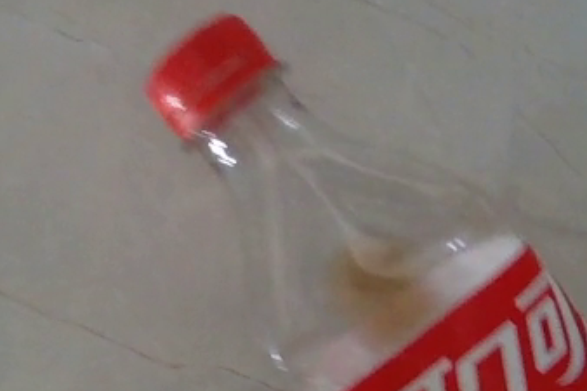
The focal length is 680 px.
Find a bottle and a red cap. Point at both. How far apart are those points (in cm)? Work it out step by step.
Bottle: at (455, 379), depth ≈ 13.6 cm
Red cap: at (219, 58), depth ≈ 15.2 cm
Gap in the image plane ≈ 8.3 cm
Depth gap = 15.2 - 13.6 = 1.6 cm
Distance = sqrt(gap in the image plane^2 + depth gap^2) = sqrt(8.3^2 + 1.6^2) = 8.5 cm
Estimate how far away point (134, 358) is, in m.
0.205
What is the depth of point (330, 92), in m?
0.194
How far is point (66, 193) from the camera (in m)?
0.206
